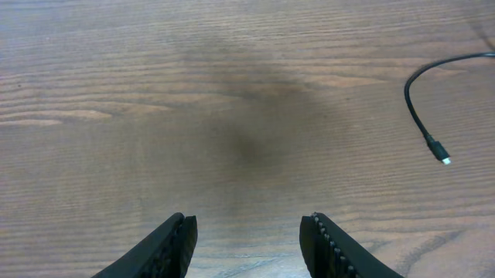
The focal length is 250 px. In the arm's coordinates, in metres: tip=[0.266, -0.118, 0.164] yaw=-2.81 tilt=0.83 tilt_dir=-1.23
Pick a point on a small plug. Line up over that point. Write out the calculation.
Small plug: at (441, 154)
Where the gripper would land: (247, 233)
Error right in the image ≈ 0.217 m
Error up in the image ≈ 0.086 m
Image right, in the arm's axes = (cos(yaw), sin(yaw)) = (cos(-2.81), sin(-2.81)) = (-0.946, -0.326)
Image up, in the arm's axes = (-sin(yaw), cos(yaw)) = (0.326, -0.946)
Move = error right × image right + error up × image up = 0.217 × (-0.946, -0.326) + 0.086 × (0.326, -0.946) = (-0.177, -0.152) m
Goal = tip + move = (0.266, -0.118) + (-0.177, -0.152) = (0.089, -0.270) m
Length of the move = √((-0.177)² + (-0.152)²) = 0.233 m
Lined up already (within 0.02 m)? 0.233 ≥ 0.02, so no
